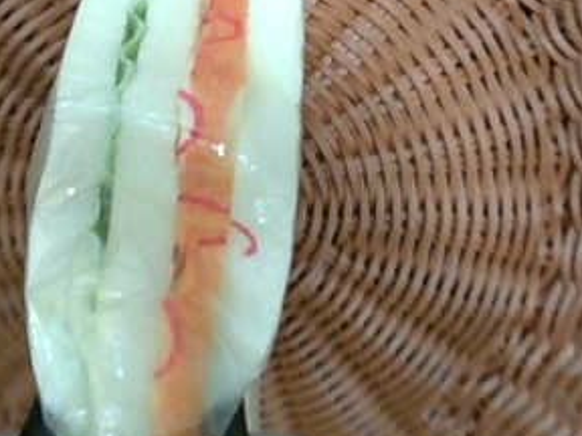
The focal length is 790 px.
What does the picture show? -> A plastic-wrapped white bread sandwich with green and orange fillings is held over a brown woven wicker surface.
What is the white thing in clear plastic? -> It is a wrapped sandwich made with white bread.
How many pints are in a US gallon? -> Eight pints
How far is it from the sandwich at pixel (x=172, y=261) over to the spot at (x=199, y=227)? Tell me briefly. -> approx 0.3 in
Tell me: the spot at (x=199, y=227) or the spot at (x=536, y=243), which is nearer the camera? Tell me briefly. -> Looks like the spot at (x=199, y=227).
